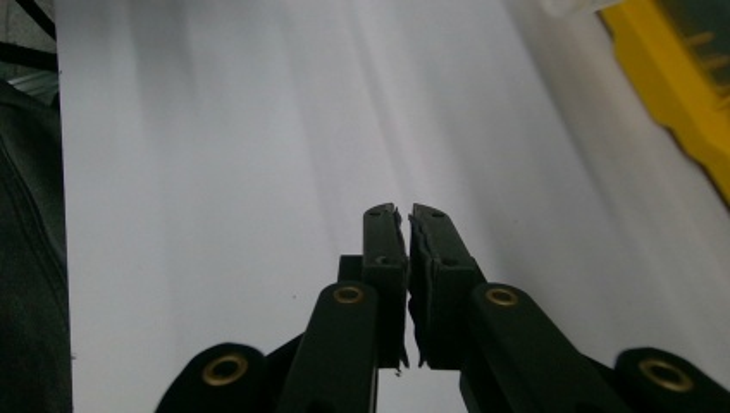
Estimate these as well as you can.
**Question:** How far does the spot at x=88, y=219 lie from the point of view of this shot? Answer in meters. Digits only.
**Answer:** 0.238

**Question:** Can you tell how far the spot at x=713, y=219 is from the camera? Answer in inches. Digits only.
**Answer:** 7.5

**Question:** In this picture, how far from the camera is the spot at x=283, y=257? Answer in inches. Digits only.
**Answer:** 8.5

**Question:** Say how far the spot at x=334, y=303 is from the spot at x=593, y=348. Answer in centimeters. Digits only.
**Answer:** 16.9

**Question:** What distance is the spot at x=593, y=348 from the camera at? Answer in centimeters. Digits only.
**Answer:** 18.0

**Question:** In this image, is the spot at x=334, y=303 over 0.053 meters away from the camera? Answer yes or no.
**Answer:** yes

